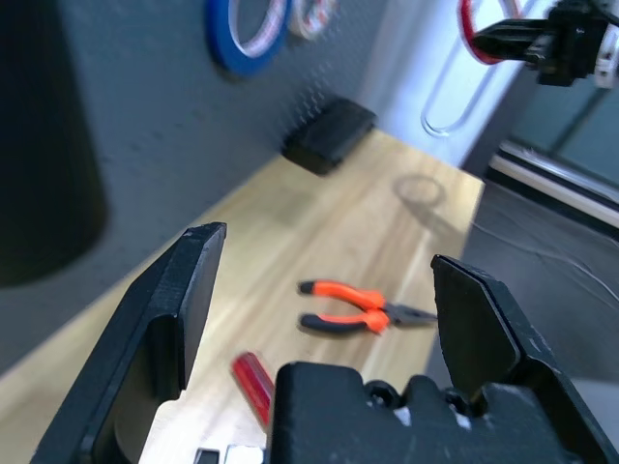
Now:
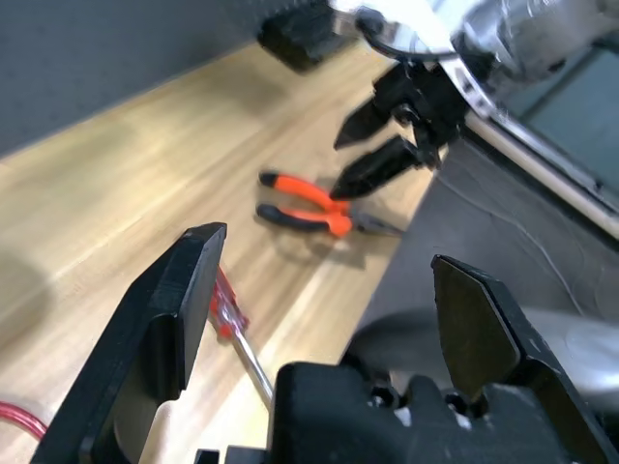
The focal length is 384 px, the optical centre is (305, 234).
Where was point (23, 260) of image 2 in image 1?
hidden
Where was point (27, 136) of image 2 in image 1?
[107, 292]
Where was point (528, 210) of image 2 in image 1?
[577, 243]
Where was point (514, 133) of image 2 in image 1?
[544, 168]
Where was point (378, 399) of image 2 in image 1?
on the gripper
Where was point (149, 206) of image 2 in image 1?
[207, 332]
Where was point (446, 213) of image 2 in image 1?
[489, 259]
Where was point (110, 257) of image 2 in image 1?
hidden
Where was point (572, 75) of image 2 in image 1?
[593, 105]
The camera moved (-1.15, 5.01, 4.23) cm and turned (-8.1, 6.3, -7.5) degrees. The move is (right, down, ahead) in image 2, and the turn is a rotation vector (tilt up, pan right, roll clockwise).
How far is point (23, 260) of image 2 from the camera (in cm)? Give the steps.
In image 1: hidden, so can't triangulate
Depth by eye ≈ 26.4 cm
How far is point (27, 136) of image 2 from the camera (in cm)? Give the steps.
In image 1: (107, 292)
Lens distortion: small
Without the rotation = (107, 292) rotated by (8.1, -6.3, 7.5) degrees = (49, 209)
Disparity in y = 209 - 136 = 73 px
Pixels from centre = 209 - 234 = -25 px
Depth = (focal length * move down - pixels from centre * move ahead) / disparity = (384 * 5.01 - (-25) * 4.23) / 73 = (1923.84 - (-105.75)) / 73 = 2029.59 / 73 = 27.8 cm
